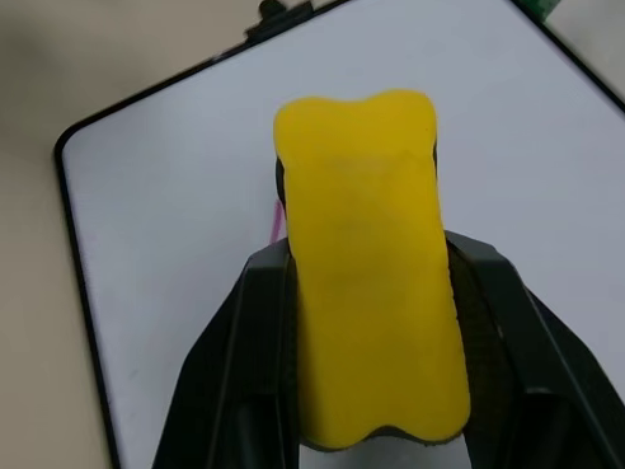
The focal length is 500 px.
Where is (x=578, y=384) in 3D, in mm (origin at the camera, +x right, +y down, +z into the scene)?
(33, 19, 63)

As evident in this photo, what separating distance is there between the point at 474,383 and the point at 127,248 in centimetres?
13.5

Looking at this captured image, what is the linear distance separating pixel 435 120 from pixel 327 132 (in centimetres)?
2.2

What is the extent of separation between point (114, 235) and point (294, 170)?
4.31 inches

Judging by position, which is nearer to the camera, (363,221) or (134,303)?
(363,221)

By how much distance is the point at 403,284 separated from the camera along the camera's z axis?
84 millimetres

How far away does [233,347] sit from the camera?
0.067m

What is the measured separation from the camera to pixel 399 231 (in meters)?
0.088

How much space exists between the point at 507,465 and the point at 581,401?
1.5cm

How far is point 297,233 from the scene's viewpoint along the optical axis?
0.089 m

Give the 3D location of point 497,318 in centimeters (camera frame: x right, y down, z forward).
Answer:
(2.5, 1.1, 6.9)

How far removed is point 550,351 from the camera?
0.214ft

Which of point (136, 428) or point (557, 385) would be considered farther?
point (136, 428)

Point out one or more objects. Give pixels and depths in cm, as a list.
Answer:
- eraser [366, 261]: 8.6 cm

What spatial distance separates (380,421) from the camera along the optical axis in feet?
0.253

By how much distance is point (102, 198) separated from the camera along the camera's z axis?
18.9cm

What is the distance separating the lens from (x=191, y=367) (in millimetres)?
67

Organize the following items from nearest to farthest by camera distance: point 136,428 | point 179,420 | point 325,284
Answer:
1. point 179,420
2. point 325,284
3. point 136,428
